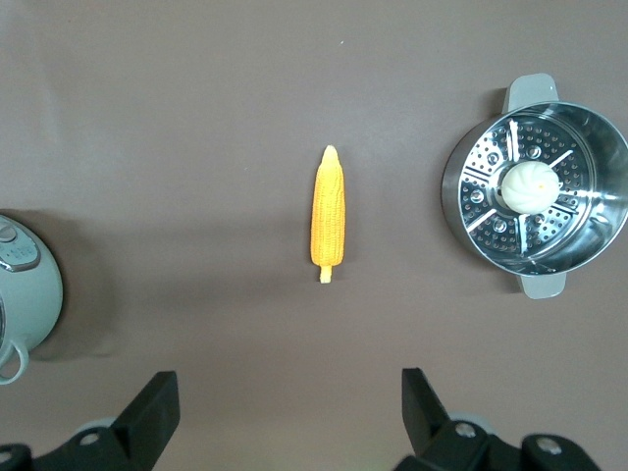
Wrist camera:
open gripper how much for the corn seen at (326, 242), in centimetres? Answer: 4.8 centimetres
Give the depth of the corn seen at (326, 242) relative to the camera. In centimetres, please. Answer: 56.7 centimetres
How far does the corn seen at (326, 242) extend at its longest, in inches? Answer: 8.2 inches
